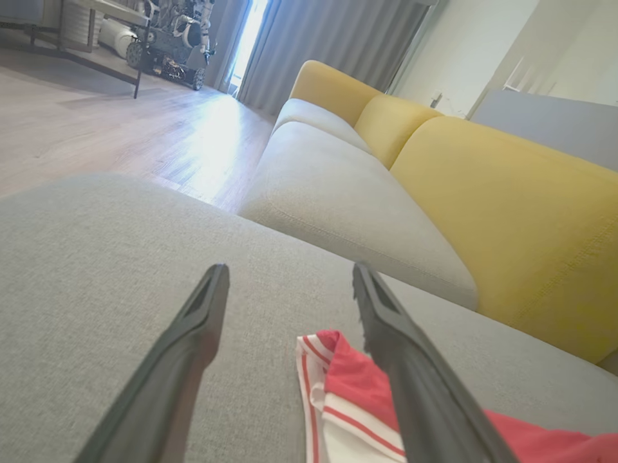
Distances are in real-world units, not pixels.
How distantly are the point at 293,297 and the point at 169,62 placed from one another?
319.2 cm

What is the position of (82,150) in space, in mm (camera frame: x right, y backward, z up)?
(-848, -1122, 305)

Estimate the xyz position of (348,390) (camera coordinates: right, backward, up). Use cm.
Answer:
(2.9, -22.6, -11.6)

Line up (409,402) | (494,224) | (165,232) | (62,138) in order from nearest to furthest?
(409,402) → (165,232) → (494,224) → (62,138)

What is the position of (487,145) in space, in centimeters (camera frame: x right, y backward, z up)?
(56.1, -102.9, 27.2)

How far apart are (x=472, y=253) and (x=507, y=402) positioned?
0.594 metres

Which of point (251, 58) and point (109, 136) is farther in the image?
point (251, 58)

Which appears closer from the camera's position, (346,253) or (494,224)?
(346,253)

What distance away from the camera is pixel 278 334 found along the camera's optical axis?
0.263 meters

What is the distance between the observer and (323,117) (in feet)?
6.903

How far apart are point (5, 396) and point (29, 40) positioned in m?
2.919

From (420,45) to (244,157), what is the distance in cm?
222.0

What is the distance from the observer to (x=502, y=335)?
461mm

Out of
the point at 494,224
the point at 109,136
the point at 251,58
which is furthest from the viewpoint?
the point at 251,58

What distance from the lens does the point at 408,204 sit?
100.8cm

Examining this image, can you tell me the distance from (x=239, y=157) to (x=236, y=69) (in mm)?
2109

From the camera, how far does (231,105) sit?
9.986 feet

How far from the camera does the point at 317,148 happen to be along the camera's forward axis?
1.096m

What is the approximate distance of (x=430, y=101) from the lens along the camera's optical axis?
2.324 meters

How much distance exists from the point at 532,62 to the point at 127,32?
308.5 cm

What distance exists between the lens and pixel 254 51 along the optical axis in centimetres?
330.8

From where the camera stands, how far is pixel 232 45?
327.2 centimetres

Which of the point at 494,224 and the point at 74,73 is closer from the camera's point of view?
the point at 494,224
